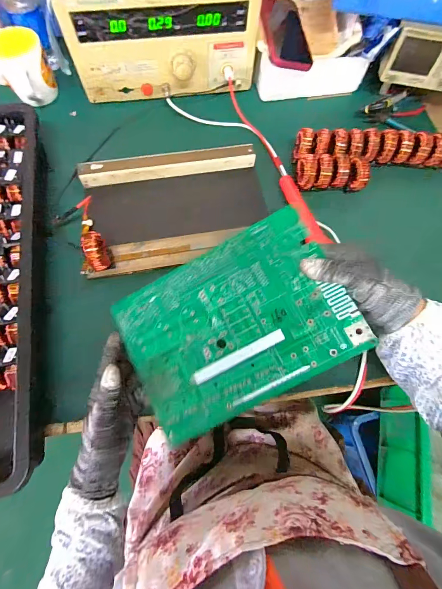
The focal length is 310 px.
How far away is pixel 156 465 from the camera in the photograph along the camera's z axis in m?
0.494

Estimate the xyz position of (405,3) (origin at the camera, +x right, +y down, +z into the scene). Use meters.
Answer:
(0.304, -0.479, 0.512)

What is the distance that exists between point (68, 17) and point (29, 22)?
170 mm

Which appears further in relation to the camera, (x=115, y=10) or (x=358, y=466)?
(x=358, y=466)

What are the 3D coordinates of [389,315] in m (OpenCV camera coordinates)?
(0.180, 0.022, 0.331)

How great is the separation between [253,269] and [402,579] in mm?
286

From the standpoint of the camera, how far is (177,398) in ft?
1.184

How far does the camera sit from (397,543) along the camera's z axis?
0.770 ft

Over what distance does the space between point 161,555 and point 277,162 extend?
1.908 feet

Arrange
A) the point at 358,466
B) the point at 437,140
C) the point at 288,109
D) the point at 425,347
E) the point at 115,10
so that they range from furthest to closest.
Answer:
1. the point at 358,466
2. the point at 288,109
3. the point at 437,140
4. the point at 115,10
5. the point at 425,347

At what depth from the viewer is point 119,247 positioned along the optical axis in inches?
19.29

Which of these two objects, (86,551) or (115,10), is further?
(115,10)

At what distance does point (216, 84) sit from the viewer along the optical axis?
61.0 cm

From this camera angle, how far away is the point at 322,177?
1.725 ft

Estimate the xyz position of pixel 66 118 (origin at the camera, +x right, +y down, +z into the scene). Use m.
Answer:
(-0.292, -0.332, 0.587)

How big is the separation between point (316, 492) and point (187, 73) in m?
0.657

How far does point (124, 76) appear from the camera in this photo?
1.882ft

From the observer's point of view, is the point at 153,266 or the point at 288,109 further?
the point at 288,109

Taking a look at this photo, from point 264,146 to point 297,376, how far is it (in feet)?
1.444

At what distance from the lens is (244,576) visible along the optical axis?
8.68 inches

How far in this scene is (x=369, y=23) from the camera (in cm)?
57.1

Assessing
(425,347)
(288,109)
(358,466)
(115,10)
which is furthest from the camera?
(358,466)

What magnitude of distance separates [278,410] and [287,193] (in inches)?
14.66
